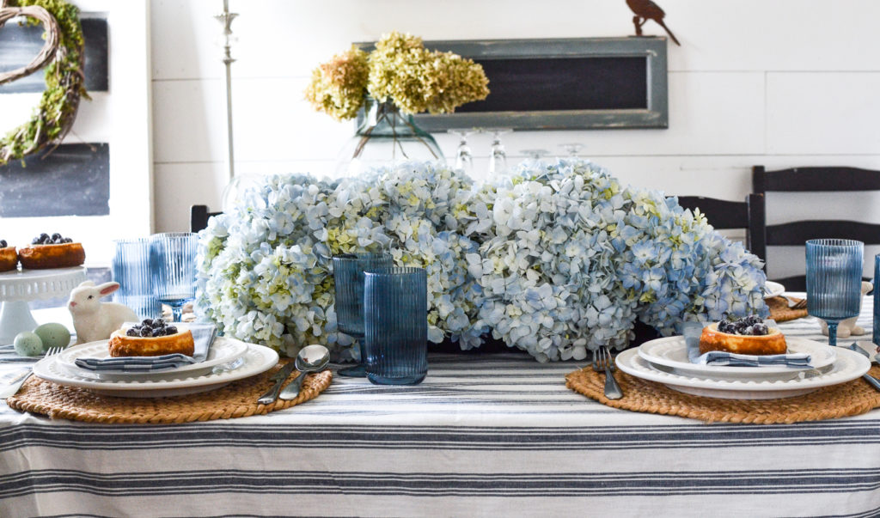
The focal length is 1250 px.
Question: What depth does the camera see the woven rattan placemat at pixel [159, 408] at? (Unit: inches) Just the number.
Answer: 55.4

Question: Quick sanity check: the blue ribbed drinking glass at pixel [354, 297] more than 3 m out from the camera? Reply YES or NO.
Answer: NO

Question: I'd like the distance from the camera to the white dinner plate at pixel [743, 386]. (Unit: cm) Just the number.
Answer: 136.8

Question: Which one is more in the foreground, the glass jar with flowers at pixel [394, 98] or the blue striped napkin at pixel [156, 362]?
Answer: blue striped napkin

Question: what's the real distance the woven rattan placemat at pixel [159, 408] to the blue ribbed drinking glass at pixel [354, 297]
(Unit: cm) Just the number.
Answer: 28.9

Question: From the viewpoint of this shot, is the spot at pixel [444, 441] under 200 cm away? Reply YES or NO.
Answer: YES

